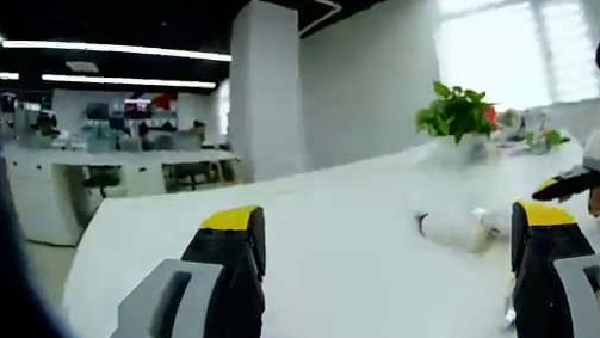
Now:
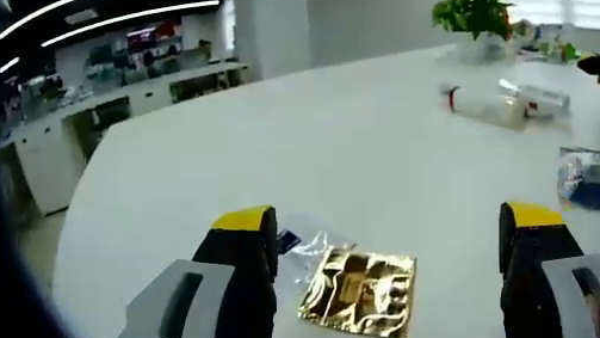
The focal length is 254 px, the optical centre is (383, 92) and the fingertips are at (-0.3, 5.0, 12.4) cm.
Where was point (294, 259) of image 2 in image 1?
out of view
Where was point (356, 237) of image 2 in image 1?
out of view
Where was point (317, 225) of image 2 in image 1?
out of view
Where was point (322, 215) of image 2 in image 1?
[294, 333]
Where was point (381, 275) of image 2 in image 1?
out of view
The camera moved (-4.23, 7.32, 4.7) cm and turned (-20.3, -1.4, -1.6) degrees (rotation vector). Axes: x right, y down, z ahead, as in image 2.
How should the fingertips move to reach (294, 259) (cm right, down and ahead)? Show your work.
Same point in image 1: out of view, so can't triangulate
Estimated depth ≈ 14.3 cm
Right of the camera ≈ -6.3 cm
Down from the camera ≈ 11.8 cm
Offset = (right, down, depth) − fingertips = (-6.3, 11.8, 14.3) − (-0.3, 5.0, 12.4) = (-6.0, 6.8, 1.9) cm
Would the fingertips close on that exact spot? no
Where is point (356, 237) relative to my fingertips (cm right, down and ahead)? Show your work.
Same point in image 1: out of view, so can't triangulate
Estimated depth ≈ 16.9 cm
Right of the camera ≈ -2.1 cm
Down from the camera ≈ 10.9 cm
Offset = (right, down, depth) − fingertips = (-2.1, 10.9, 16.9) − (-0.3, 5.0, 12.4) = (-1.8, 5.9, 4.5) cm
Would the fingertips close on that exact spot? no
